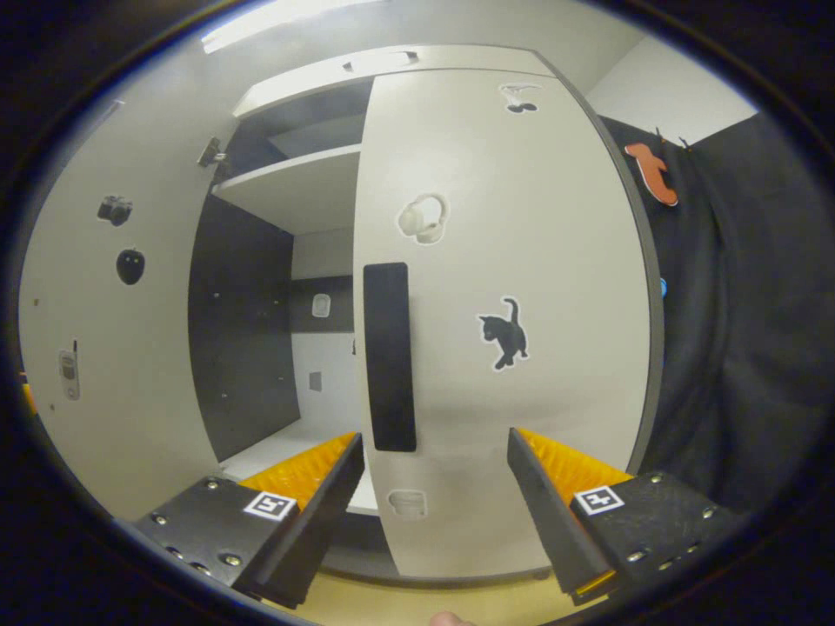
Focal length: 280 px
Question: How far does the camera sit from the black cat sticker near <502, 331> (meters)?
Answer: 0.201

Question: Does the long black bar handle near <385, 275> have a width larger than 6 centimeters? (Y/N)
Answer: N

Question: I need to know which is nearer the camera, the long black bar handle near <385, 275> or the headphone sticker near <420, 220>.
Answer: long black bar handle

